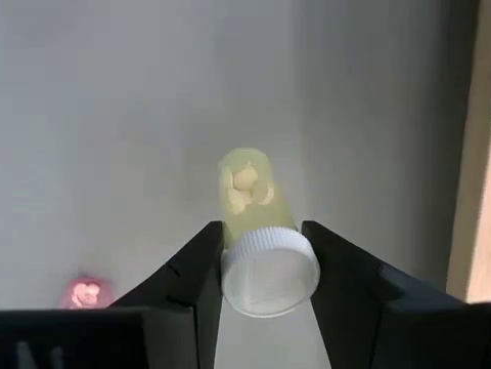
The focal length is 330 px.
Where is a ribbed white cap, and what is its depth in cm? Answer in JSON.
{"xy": [269, 262], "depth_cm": 8.5}
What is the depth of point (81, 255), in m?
0.162
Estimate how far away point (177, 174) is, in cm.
15.3
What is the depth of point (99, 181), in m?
0.150
